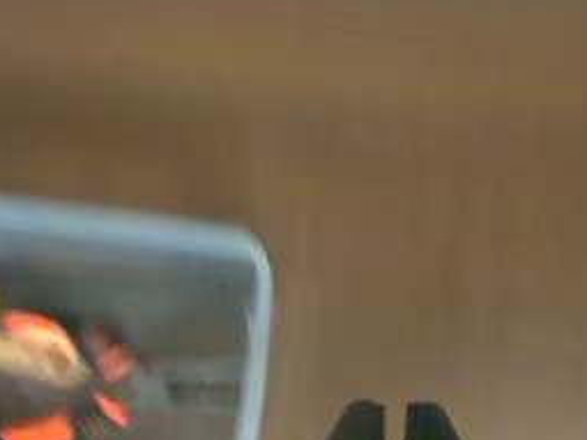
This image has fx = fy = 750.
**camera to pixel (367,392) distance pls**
44.4 centimeters

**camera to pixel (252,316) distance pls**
45.9 centimeters

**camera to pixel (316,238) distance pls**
46.4 centimeters

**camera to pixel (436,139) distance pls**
46.5 centimeters

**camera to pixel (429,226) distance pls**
45.6 centimeters

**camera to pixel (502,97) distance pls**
46.4 centimeters

